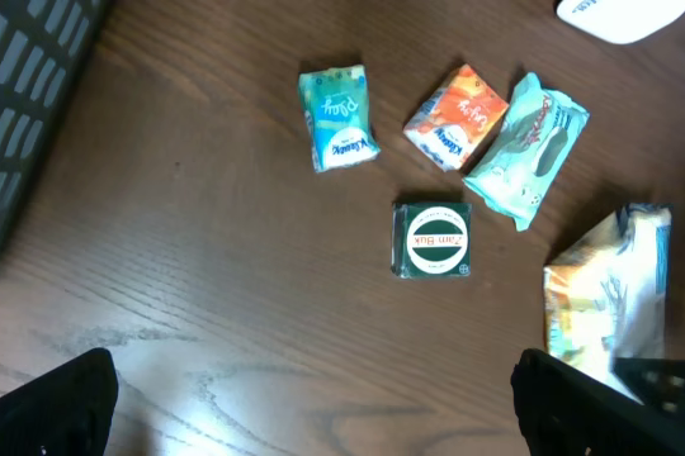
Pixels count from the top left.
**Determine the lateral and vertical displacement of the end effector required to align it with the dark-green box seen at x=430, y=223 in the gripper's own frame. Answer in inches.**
3.9 in to the right, 2.9 in down

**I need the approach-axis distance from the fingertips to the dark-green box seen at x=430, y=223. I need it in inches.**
9.3 in

